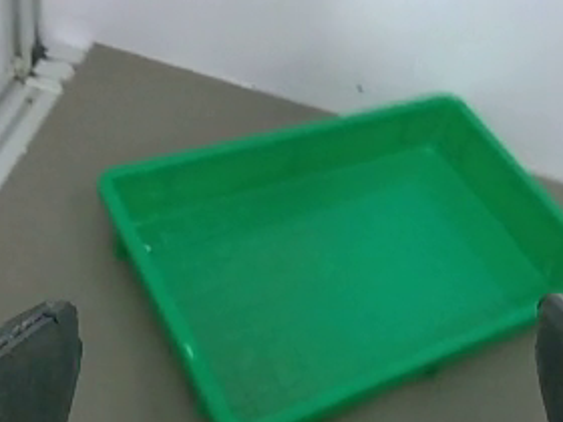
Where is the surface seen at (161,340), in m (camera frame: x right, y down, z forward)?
(-0.090, 0.098, 0.598)

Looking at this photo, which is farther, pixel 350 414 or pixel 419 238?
pixel 419 238

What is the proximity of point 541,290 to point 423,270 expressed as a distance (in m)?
0.111

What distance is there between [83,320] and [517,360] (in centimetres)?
35.4

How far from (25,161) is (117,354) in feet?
0.690

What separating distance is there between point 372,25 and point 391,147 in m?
0.120

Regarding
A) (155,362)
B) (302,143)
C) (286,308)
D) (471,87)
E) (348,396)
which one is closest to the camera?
(348,396)

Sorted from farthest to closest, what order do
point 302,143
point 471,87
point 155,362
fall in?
point 471,87
point 302,143
point 155,362

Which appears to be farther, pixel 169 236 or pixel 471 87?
pixel 471 87

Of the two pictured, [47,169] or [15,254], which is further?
[47,169]

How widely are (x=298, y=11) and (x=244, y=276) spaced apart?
0.264 metres

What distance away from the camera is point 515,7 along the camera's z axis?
0.696 meters

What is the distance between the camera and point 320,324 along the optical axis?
0.635 metres

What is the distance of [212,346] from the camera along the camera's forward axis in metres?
0.603

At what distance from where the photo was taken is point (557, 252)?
0.694 metres

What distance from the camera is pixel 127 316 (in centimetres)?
60.6

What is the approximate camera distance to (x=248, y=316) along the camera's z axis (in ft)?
2.054

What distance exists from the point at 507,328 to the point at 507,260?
12.9 centimetres

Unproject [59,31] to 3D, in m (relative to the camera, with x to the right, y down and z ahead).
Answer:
(-0.229, -0.186, 0.816)

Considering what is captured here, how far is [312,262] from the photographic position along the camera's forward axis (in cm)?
67.6

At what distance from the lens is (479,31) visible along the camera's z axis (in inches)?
28.41

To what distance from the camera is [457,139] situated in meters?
0.777

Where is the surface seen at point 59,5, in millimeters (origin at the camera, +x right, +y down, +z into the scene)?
(-222, -206, 790)
